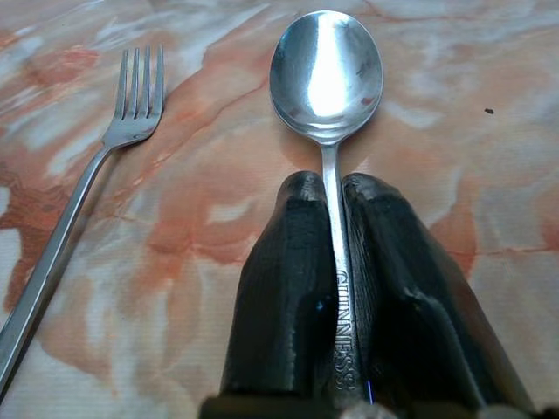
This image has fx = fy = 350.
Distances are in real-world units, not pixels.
Distance from the point at column 397, row 133 to the point at column 131, row 365? No need to be exact.
4 in
is the point at column 444, row 143 nearer to camera compared to the point at column 505, row 236
A) No B) Yes
A)
between the point at column 131, row 365 and the point at column 160, row 147 which is further from camera
A) the point at column 131, row 365 B) the point at column 160, row 147
B)
How far does the point at column 340, row 194 lie from the point of view of this shot?
A) 10 in B) 5 in
B)
Is the point at column 397, row 133 or the point at column 527, row 35 the nearer one?
A) the point at column 397, row 133 B) the point at column 527, row 35
A)
If I drew a straight line from the point at column 527, row 35 to the point at column 160, row 147, how long would it be?
A) 10 in B) 4 in C) 6 in
C)
